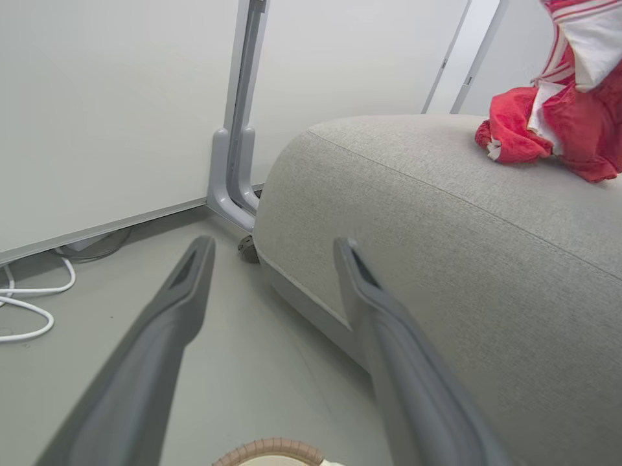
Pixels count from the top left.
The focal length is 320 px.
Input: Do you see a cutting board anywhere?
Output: no
Input: Give me the range from the camera to the seat near column 518, row 259. (in cm)
Output: 30.6 centimetres
Input: depth from camera for point column 381, row 260
(in cm)
Output: 38.0 centimetres
Input: How far off is the striped garment from whoever took this picture, in cm?
Output: 39.1 centimetres
Input: Estimate the distance that separates point column 393, row 99 and point column 364, row 105. (in cm)
Output: 20.3 centimetres
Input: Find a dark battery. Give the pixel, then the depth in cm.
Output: not in the image
